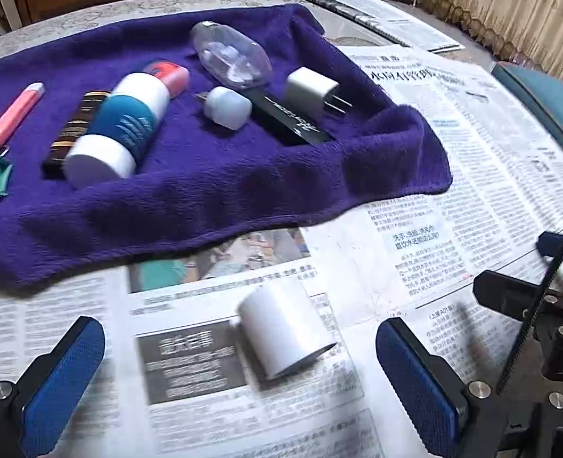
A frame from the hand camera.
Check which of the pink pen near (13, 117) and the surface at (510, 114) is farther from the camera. The surface at (510, 114) lies farther out.
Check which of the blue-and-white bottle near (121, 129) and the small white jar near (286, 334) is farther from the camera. The blue-and-white bottle lies farther out.
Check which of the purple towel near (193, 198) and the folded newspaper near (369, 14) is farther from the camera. The folded newspaper lies farther out.
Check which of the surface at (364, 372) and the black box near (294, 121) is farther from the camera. The black box near (294, 121) lies farther out.
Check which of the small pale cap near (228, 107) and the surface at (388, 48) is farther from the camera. The surface at (388, 48) lies farther out.
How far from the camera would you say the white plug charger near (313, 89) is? Roughly 0.201 meters from the viewpoint.
